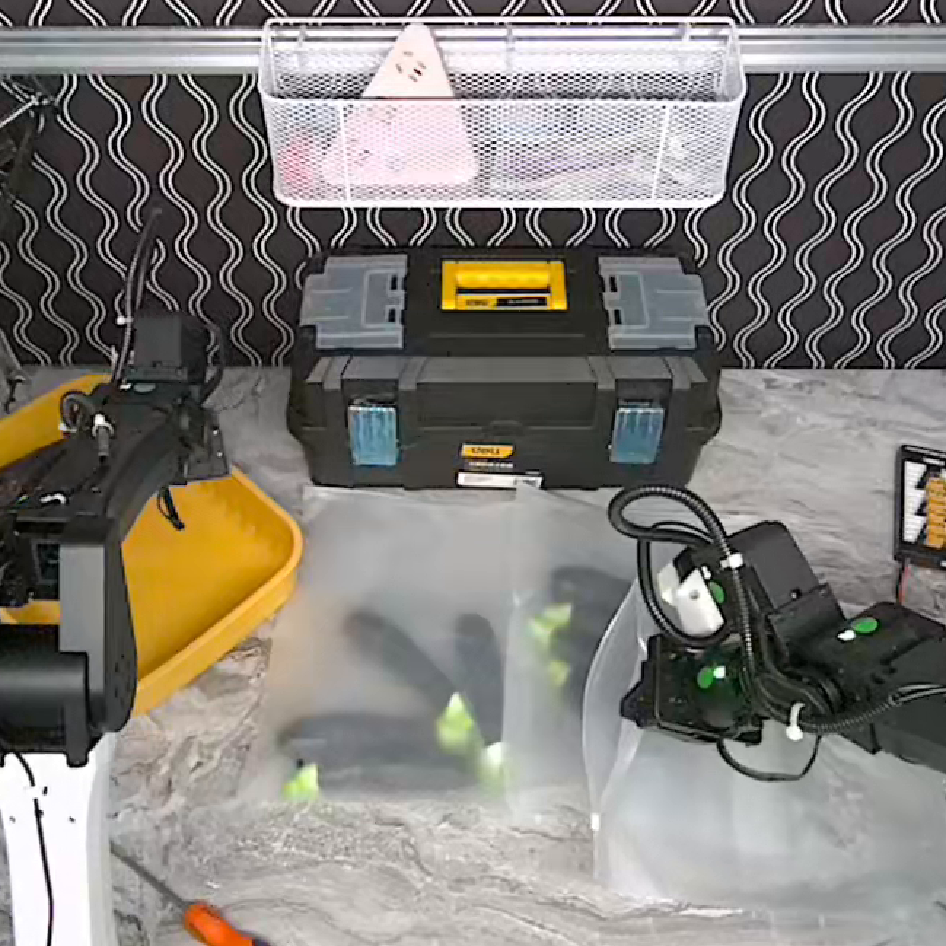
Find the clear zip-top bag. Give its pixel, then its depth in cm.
(385, 682), 97.5 cm
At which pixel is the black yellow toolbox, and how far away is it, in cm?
(467, 373), 99.9 cm
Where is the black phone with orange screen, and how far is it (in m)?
(929, 484), 1.111 m
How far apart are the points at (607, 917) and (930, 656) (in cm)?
37.7
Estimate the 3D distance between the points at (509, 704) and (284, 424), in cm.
34.6
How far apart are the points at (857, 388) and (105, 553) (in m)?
0.910
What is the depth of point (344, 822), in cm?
90.6
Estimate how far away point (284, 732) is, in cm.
92.3
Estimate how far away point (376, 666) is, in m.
0.975
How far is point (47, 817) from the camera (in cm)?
62.3
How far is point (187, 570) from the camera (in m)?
1.114
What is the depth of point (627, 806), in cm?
84.5
